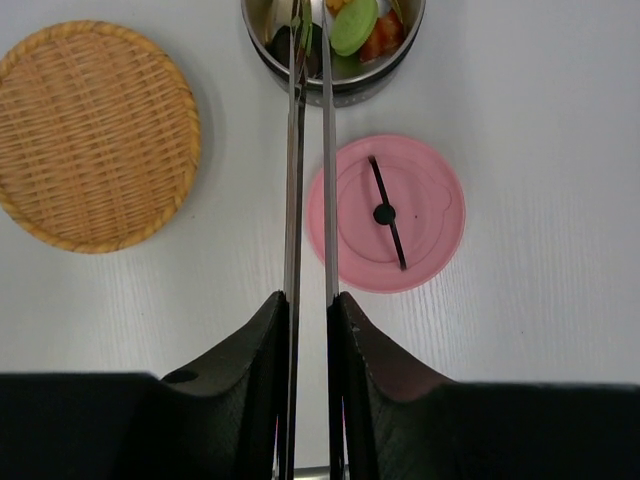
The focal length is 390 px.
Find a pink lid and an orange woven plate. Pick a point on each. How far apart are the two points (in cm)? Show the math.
Pink lid: pixel (423, 189), depth ≈ 30.1 cm
Orange woven plate: pixel (101, 124), depth ≈ 31.3 cm
Gap across the image ≈ 26.1 cm
Depth gap = 31.3 - 30.1 = 1.2 cm
Straight-line distance = sqrt(gap across the image^2 + depth gap^2) = sqrt(26.1^2 + 1.2^2) = 26.1 cm
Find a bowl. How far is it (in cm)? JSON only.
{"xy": [358, 80], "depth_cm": 25.4}
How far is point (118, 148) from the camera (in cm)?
31.4
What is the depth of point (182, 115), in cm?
29.9
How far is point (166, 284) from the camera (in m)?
0.330
